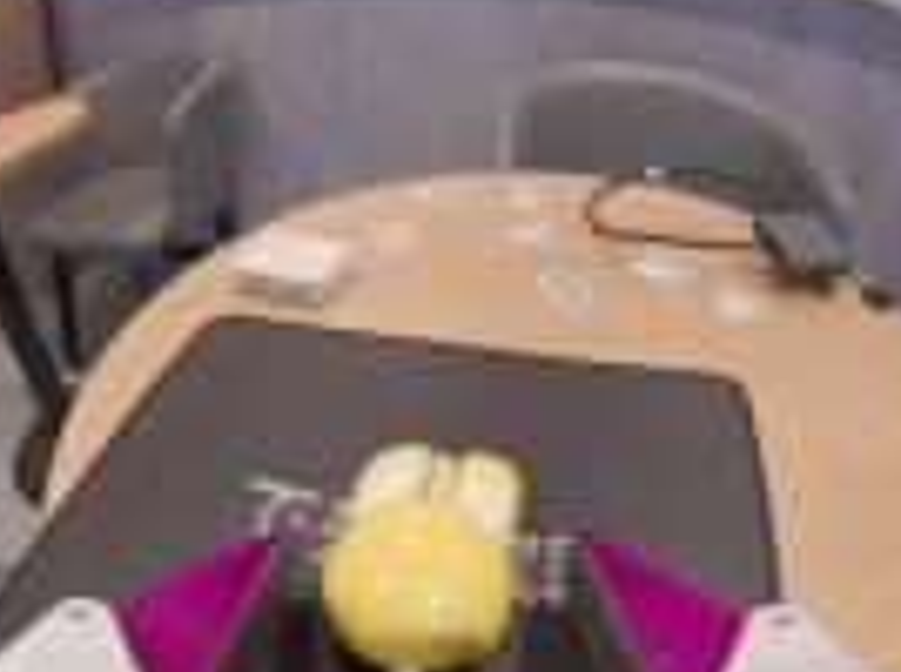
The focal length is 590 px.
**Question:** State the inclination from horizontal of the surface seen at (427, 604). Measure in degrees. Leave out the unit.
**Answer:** 33

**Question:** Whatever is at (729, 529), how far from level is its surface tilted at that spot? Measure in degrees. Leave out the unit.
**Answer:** 0

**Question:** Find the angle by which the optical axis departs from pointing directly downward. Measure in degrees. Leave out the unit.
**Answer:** 53

